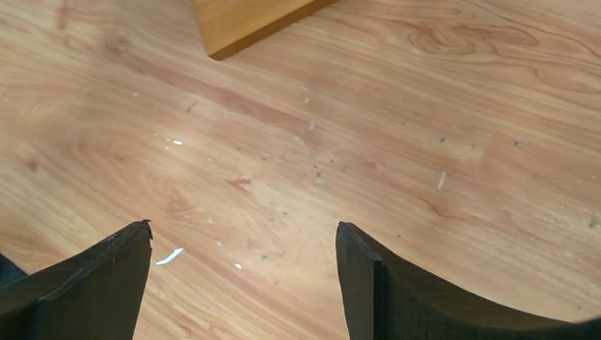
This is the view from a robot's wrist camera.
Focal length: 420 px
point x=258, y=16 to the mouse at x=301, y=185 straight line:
no mouse visible
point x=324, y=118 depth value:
33.7 centimeters
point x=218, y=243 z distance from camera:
36.4 centimeters
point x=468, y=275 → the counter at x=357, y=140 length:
12.3 centimeters
